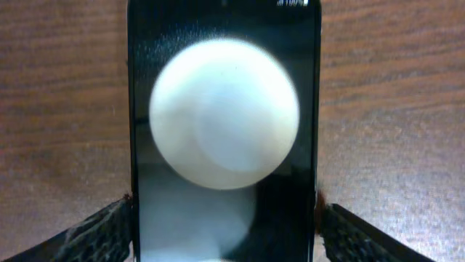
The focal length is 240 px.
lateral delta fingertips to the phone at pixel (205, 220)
Roughly 1.0 centimetres to the left.

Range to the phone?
It's roughly 9.7 centimetres from the lens.

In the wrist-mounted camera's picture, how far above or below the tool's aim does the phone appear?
Looks like 0.3 centimetres down.

